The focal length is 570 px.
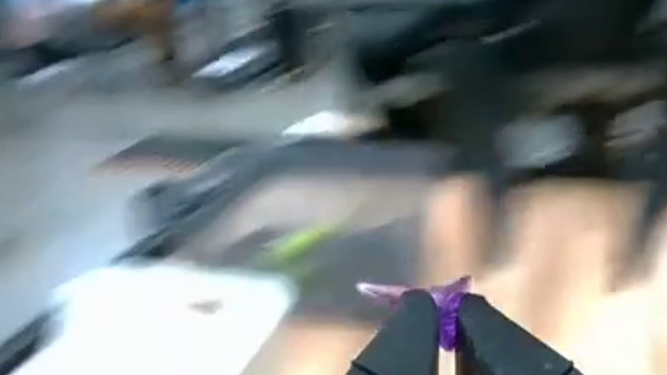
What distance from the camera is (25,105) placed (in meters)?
4.482

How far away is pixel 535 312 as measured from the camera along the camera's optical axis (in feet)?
1.263

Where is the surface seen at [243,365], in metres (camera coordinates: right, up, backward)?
(-0.040, -0.080, -0.259)

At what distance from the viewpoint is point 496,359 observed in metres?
0.074

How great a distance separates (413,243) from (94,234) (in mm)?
2346

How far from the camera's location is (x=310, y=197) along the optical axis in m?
0.579

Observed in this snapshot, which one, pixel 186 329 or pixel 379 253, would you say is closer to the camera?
pixel 186 329

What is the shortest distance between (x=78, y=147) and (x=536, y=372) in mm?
3937

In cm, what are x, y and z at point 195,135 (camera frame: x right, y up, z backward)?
(-82.1, 31.1, -359.8)

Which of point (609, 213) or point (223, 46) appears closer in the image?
point (609, 213)

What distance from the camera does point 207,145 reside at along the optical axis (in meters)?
3.395

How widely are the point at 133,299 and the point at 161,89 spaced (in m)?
4.644

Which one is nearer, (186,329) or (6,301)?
(186,329)

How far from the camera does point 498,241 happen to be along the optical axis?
17.8 centimetres

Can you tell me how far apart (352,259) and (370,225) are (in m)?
0.057

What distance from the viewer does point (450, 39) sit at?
0.208 meters

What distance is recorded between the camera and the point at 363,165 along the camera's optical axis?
0.607 metres
